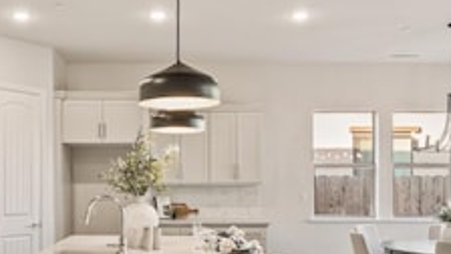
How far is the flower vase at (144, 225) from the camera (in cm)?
382.2
